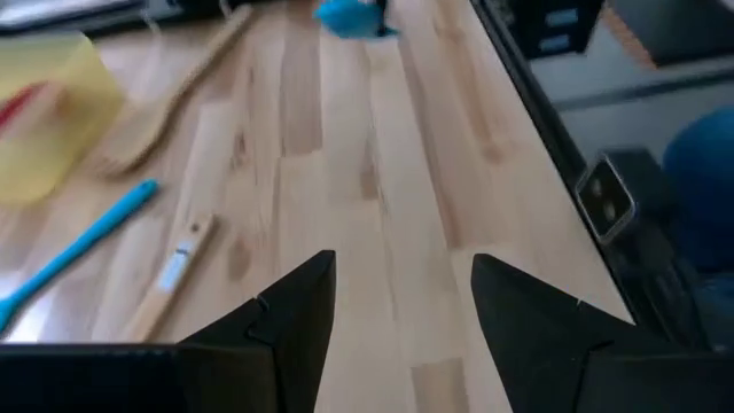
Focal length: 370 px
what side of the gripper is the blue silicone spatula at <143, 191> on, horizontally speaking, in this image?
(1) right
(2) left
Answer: 2
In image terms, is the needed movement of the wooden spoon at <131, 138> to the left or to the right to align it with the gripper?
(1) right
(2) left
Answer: 1
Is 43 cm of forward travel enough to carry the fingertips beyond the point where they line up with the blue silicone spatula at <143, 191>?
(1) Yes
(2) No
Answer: 1
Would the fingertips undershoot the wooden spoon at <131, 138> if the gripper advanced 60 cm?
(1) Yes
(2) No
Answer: 2
